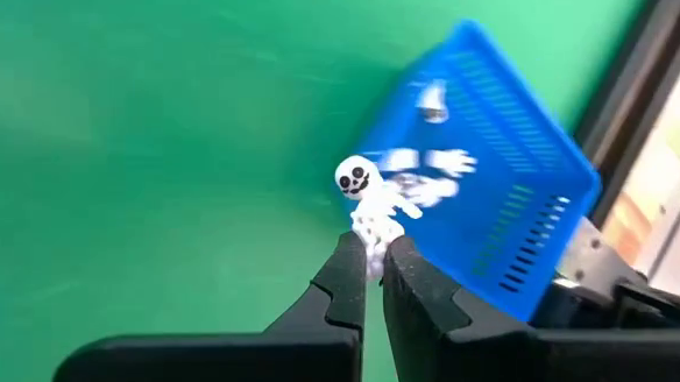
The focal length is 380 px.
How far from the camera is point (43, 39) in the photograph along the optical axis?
15.9cm

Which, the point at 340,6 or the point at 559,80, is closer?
the point at 340,6

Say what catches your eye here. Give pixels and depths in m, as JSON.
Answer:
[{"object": "blue basket", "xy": [502, 196], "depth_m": 0.280}]

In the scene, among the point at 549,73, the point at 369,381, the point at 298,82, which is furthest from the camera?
the point at 549,73

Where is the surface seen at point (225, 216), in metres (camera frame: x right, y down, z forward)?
(-0.061, 0.013, 0.201)

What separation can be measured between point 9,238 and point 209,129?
9.6 cm

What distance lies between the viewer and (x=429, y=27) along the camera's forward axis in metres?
0.237

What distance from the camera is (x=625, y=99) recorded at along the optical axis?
0.314 m

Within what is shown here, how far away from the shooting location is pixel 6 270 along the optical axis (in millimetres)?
166

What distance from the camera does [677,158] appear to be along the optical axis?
1.250 ft

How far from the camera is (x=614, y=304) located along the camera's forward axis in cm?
23.0

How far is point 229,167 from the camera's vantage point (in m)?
0.199

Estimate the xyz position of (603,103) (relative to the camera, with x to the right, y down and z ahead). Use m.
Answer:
(0.219, -0.073, 0.307)

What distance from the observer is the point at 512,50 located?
0.270m

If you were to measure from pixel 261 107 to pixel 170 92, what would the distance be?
0.144ft

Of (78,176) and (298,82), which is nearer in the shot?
(78,176)

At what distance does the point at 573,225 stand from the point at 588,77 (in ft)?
0.483

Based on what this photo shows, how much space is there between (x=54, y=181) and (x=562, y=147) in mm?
269
